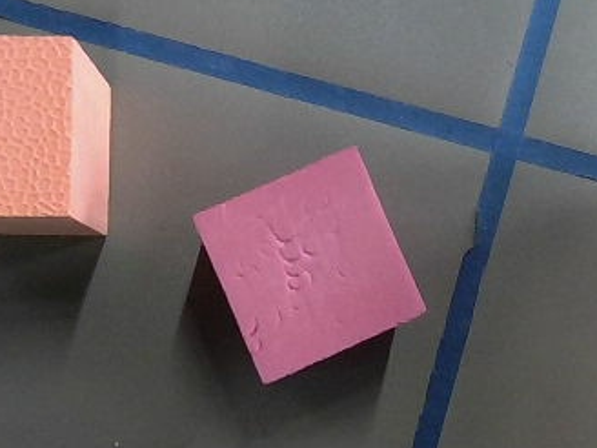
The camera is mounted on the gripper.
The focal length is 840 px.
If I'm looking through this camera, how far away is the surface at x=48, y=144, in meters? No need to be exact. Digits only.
0.28
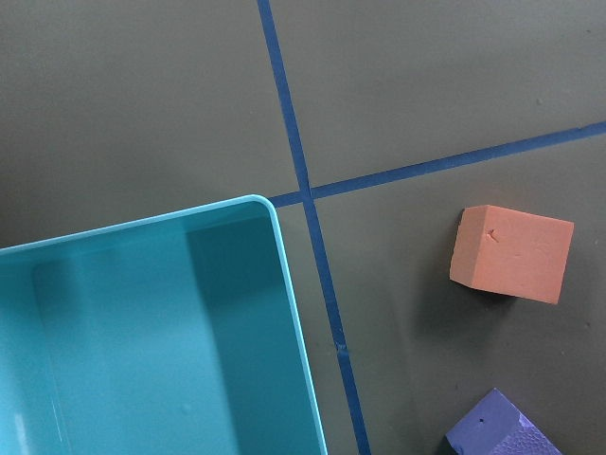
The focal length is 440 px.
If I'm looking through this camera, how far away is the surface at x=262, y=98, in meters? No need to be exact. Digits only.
0.37
